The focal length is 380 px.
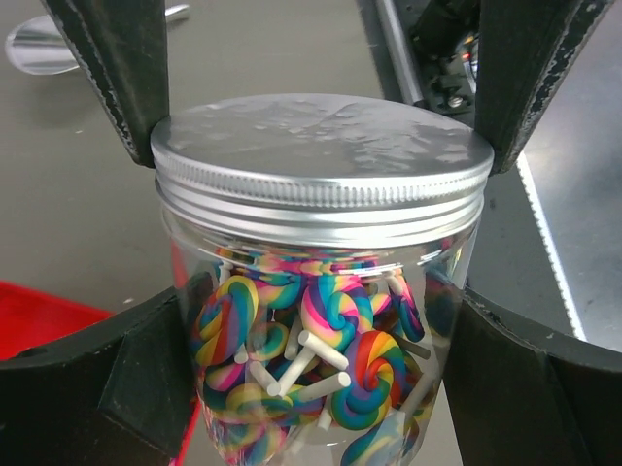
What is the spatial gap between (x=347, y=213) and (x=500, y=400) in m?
0.06

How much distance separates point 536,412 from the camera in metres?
0.07

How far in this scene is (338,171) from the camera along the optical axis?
7.0cm

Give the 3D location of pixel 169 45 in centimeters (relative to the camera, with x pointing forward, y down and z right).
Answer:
(40.0, -20.0, -15.6)

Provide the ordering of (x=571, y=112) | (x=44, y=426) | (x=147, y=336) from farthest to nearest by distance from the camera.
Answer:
(x=571, y=112) > (x=147, y=336) > (x=44, y=426)

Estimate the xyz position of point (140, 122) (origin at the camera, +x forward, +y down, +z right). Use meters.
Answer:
(0.087, -0.026, -0.040)

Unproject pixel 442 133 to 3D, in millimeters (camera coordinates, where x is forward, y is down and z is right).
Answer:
(100, -27, 34)

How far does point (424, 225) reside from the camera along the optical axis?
7.6 cm

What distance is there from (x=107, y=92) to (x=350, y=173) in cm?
5.5

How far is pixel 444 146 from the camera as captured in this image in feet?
0.29

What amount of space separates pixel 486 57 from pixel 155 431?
0.413 feet

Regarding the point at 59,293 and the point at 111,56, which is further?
the point at 59,293

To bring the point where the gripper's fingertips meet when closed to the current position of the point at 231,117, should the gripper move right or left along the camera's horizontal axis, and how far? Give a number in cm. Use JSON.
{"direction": "left", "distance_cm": 2.5}

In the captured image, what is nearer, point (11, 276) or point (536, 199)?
point (11, 276)

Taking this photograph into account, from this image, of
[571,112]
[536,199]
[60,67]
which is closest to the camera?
[60,67]

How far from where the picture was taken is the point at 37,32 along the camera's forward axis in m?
0.32

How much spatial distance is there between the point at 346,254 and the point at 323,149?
0.02 metres

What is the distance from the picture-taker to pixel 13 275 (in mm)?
316

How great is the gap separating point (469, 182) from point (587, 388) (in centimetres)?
4.1

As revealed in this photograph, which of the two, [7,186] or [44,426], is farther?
[7,186]

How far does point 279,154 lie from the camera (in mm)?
79

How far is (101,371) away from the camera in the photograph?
7.4 cm

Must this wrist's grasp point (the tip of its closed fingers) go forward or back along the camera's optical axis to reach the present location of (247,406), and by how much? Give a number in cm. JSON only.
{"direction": "back", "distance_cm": 5.5}

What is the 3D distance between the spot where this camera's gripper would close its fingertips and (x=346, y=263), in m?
0.07

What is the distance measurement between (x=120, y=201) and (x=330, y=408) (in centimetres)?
32.8

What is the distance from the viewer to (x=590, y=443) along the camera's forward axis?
6.1 centimetres

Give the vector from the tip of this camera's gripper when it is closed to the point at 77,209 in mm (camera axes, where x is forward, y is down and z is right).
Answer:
(191, -41, -217)
